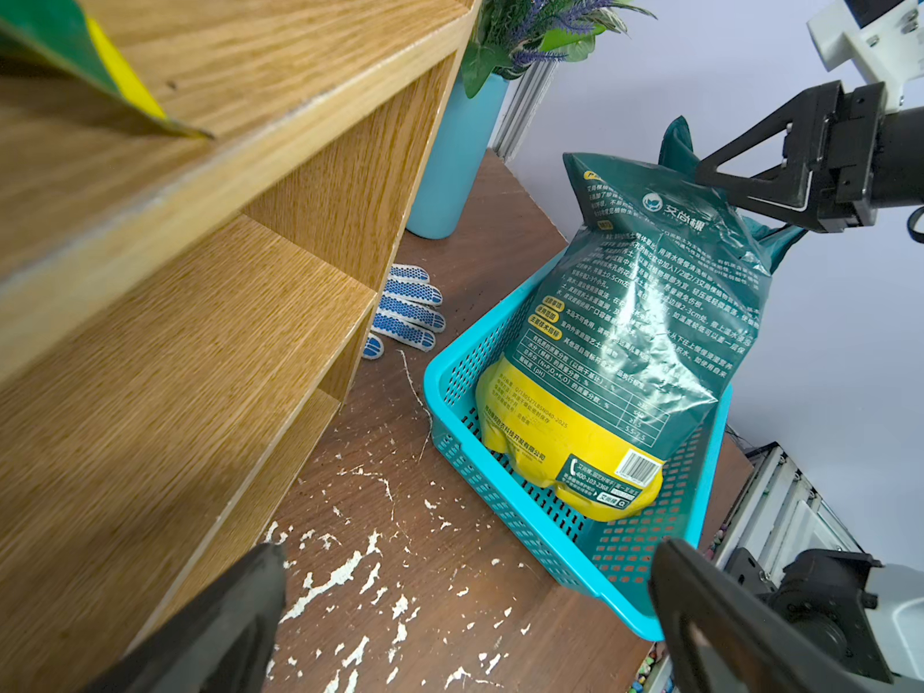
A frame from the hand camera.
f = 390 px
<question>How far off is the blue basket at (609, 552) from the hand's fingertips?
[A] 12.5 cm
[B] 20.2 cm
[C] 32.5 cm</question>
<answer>[C]</answer>
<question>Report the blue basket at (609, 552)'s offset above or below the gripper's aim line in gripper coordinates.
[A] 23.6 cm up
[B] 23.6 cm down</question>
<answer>[B]</answer>
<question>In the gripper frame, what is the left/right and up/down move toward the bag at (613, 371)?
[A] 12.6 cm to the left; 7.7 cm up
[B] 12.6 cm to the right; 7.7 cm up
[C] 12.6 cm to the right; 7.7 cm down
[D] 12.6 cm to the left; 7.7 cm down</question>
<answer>[C]</answer>
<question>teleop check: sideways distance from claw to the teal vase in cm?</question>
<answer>0.7 cm to the right.</answer>
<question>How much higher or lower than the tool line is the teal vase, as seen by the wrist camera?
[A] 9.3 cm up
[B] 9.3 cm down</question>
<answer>[A]</answer>
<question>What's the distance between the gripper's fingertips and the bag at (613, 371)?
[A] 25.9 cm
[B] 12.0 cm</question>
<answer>[A]</answer>
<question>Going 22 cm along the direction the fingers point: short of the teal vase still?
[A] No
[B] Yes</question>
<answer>[B]</answer>
